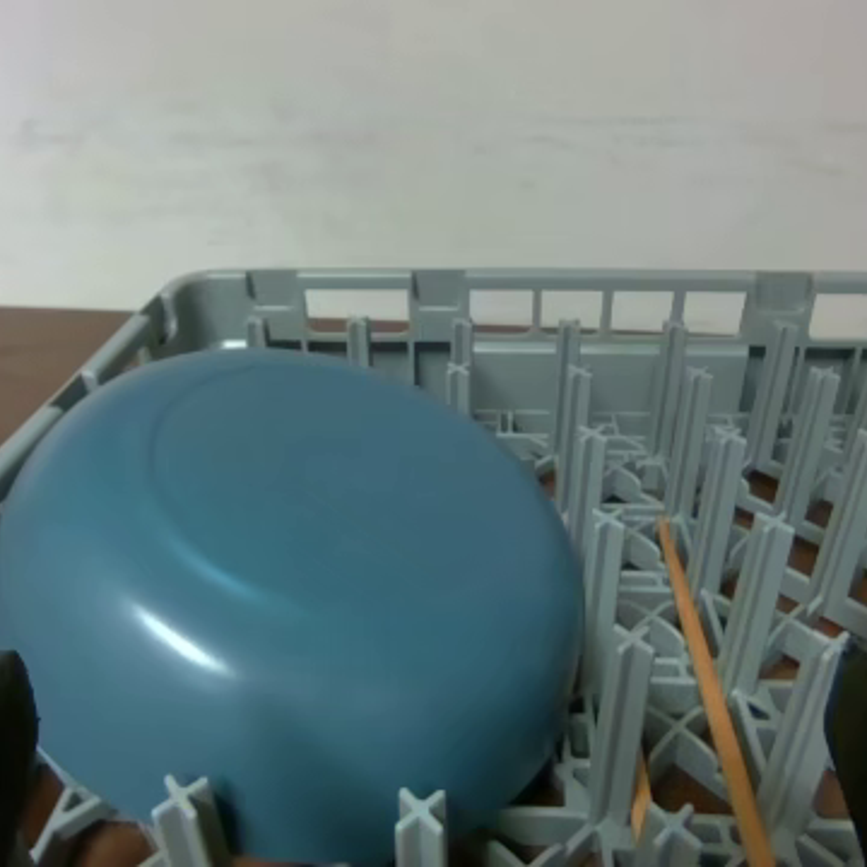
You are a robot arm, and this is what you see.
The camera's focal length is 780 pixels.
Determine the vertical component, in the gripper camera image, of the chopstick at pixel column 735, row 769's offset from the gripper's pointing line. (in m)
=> Roughly 0.135 metres down.
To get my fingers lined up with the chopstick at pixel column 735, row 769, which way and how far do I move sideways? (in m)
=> Probably 0.099 metres to the right.
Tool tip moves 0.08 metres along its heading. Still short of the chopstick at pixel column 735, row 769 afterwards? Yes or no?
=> yes
